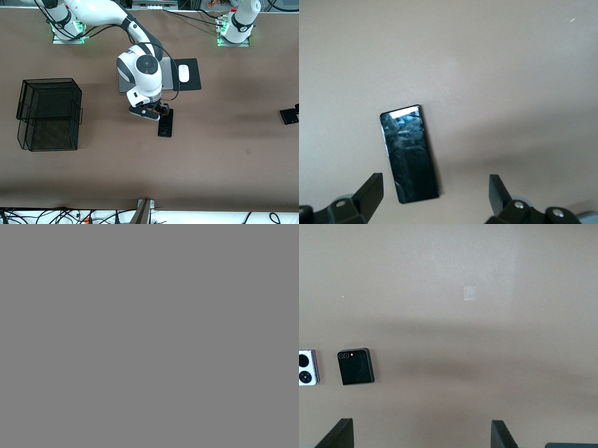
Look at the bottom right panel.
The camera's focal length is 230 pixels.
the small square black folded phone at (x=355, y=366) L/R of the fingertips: left
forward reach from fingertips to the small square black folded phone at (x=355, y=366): 37 centimetres
